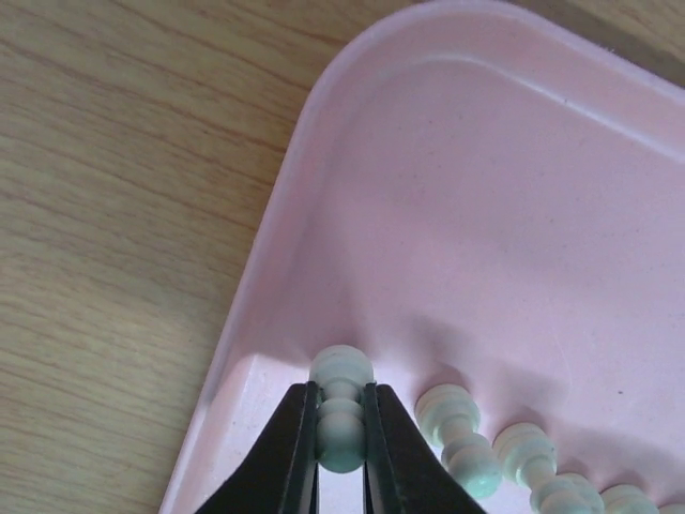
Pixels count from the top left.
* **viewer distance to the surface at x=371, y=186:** 0.10 metres
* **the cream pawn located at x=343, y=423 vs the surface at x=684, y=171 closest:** the cream pawn located at x=343, y=423
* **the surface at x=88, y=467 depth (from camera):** 0.12 metres
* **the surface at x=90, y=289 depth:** 0.10 metres
